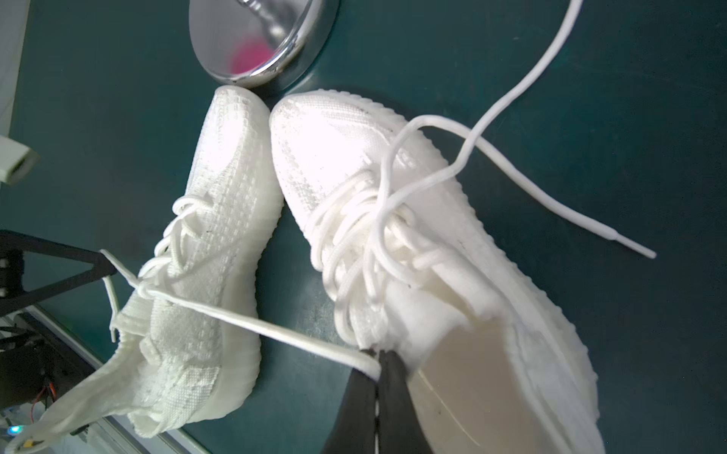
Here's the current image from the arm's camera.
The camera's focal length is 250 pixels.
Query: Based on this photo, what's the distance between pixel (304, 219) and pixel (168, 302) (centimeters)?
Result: roughly 10.1cm
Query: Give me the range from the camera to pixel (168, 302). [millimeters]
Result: roughly 161mm
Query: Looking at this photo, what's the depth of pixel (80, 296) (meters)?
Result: roughly 0.320m
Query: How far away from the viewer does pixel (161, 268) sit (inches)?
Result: roughly 6.5in
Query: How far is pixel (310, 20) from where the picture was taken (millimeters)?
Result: roughly 197mm
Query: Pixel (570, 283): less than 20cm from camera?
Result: yes
